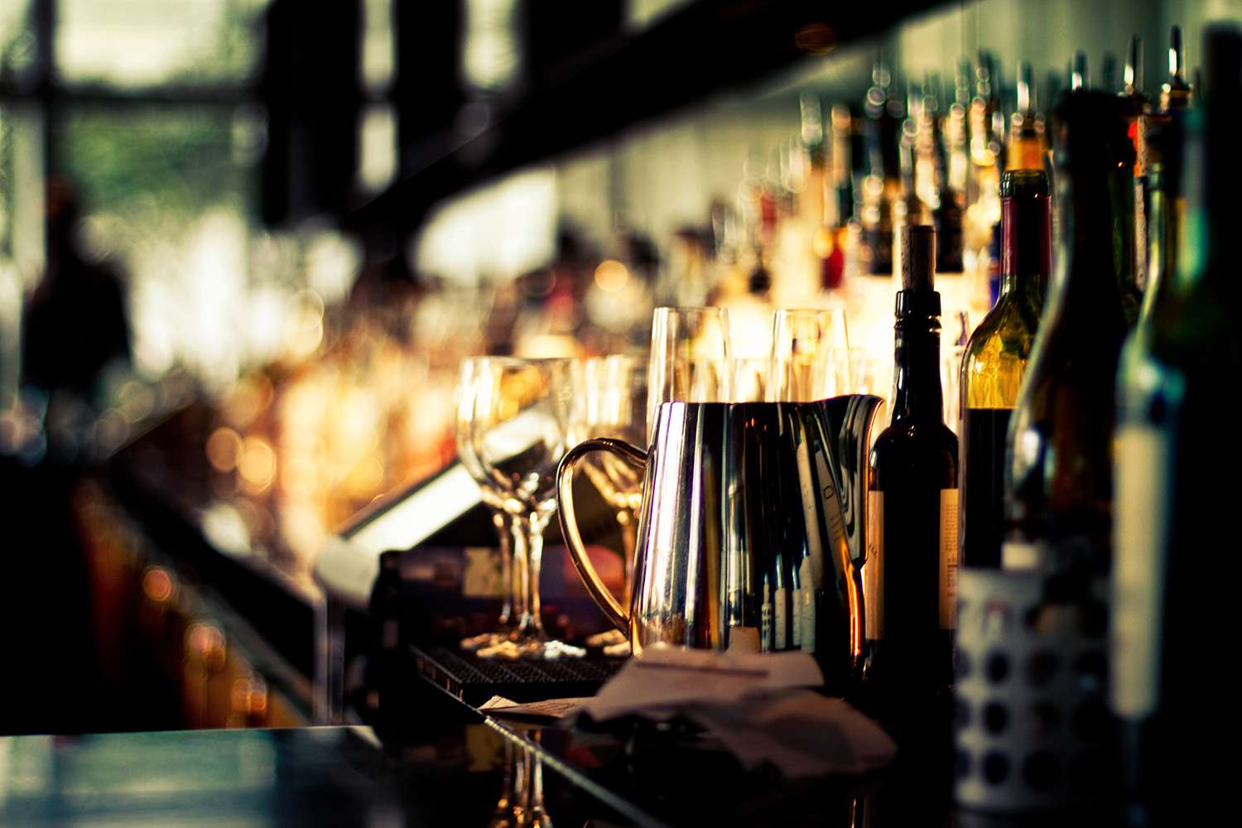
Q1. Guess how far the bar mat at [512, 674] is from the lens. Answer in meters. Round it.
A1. 1.63 meters

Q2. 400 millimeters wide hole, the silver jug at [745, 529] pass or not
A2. yep

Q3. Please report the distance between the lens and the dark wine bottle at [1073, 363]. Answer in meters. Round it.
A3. 1.30 meters

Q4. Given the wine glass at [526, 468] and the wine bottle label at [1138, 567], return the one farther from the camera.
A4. the wine glass

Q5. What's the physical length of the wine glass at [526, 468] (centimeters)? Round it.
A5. 21 centimeters

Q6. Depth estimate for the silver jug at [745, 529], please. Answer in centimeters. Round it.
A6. 144 centimeters

